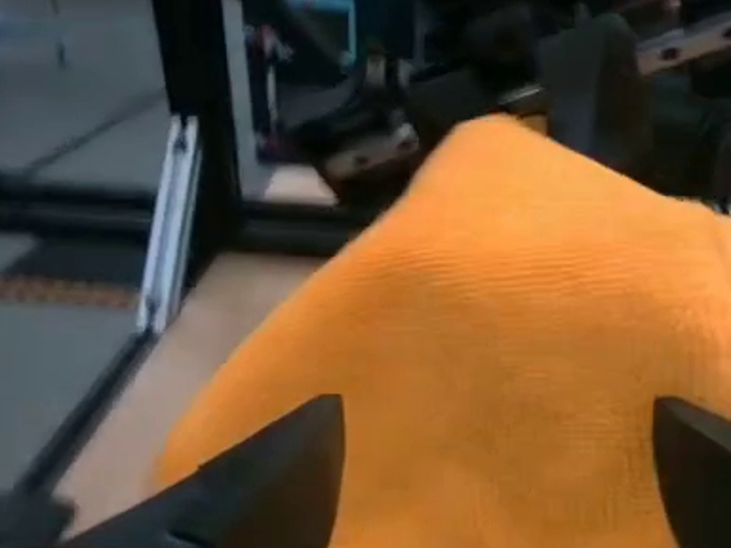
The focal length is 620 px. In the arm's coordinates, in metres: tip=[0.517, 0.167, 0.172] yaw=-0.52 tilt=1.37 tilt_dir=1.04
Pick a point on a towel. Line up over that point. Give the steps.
Towel: pixel (495, 330)
Where the gripper would land: (496, 486)
Error right in the image ≈ -0.001 m
Error up in the image ≈ 0.017 m
Image right, in the arm's axes = (cos(yaw), sin(yaw)) = (cos(-0.52), sin(-0.52)) = (0.868, -0.497)
Image up, in the arm's axes = (-sin(yaw), cos(yaw)) = (0.497, 0.868)
Move = error right × image right + error up × image up = -0.001 × (0.868, -0.497) + 0.017 × (0.497, 0.868) = (0.008, 0.015) m
New position = tip + move = (0.517, 0.167) + (0.008, 0.015) = (0.525, 0.182) m
Length of the move = √(0.008² + 0.015²) = 0.017 m
Lined up before moving (within 0.02 m)? 0.017 < 0.02, so yes
